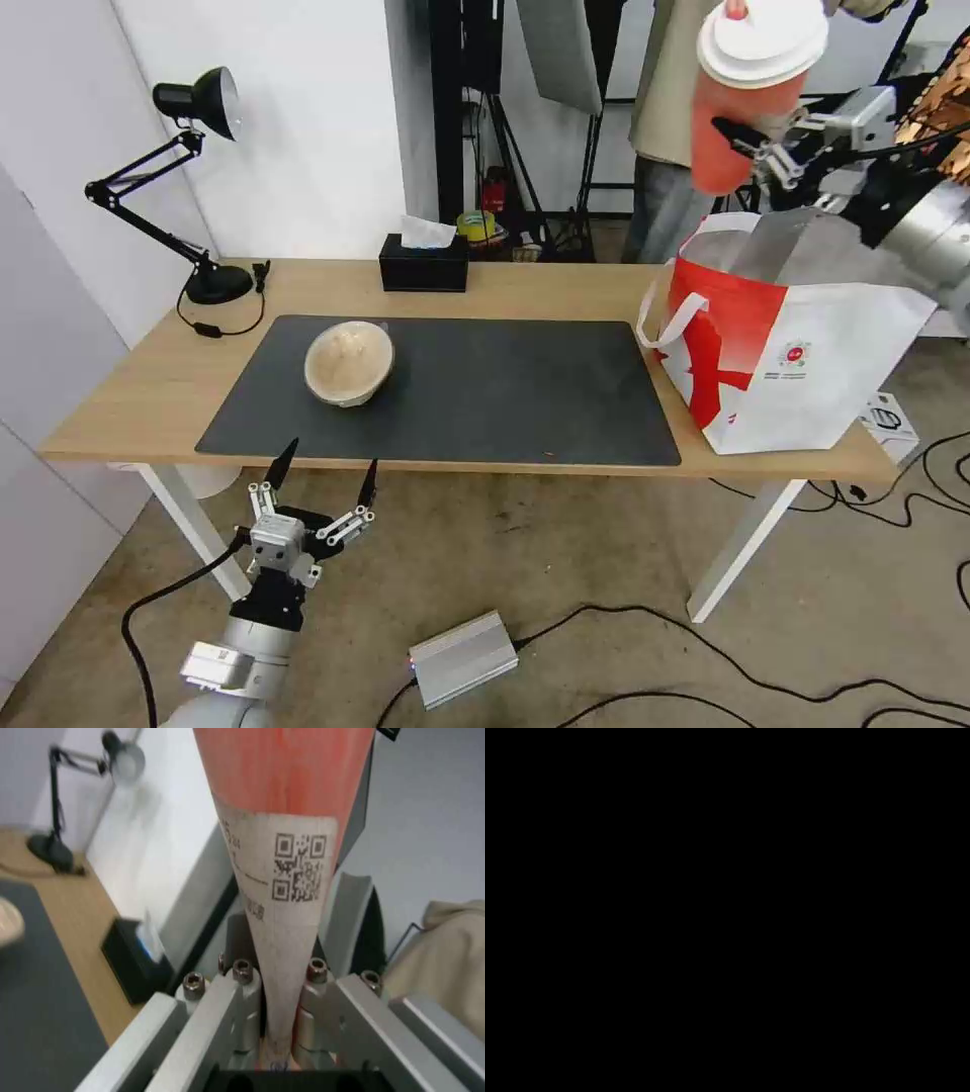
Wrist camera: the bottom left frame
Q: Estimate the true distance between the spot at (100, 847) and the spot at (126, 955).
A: 562 mm
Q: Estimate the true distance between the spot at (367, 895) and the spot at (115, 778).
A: 1312 mm
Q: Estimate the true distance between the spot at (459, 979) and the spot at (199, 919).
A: 885 mm
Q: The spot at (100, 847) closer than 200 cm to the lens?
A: yes
